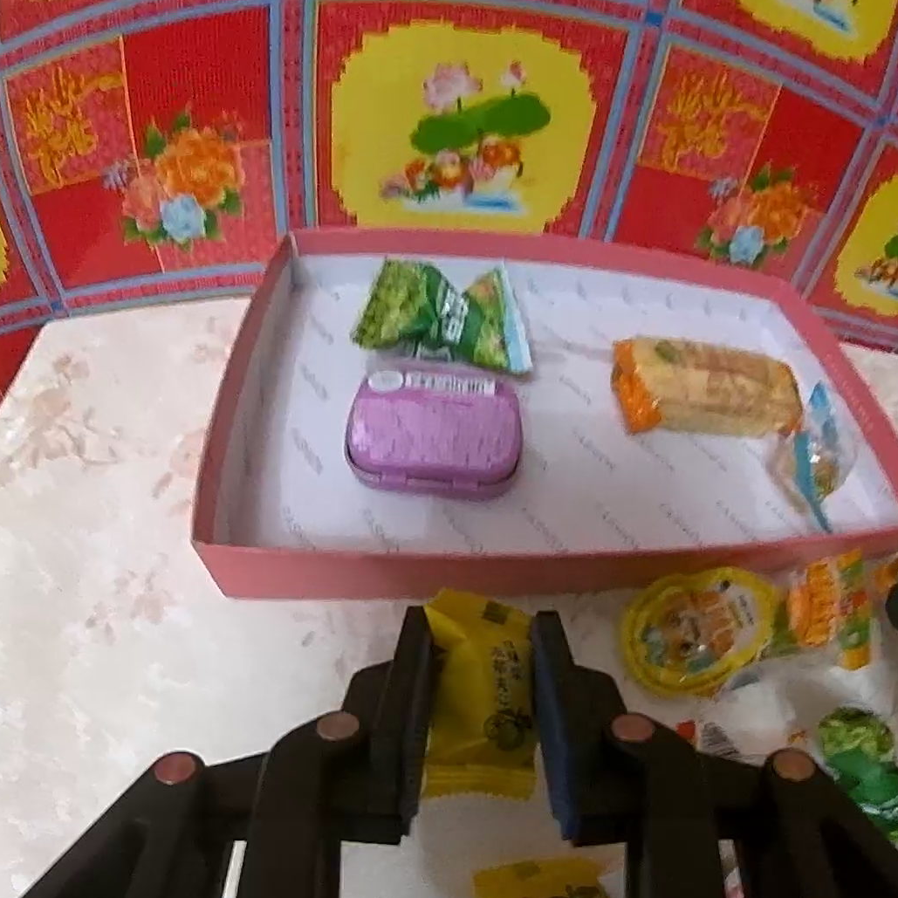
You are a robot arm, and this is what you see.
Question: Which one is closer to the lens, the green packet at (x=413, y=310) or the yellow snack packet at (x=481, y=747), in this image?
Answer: the yellow snack packet

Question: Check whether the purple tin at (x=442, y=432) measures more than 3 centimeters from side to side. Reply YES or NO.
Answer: YES

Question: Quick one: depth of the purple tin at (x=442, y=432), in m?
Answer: 0.175 meters

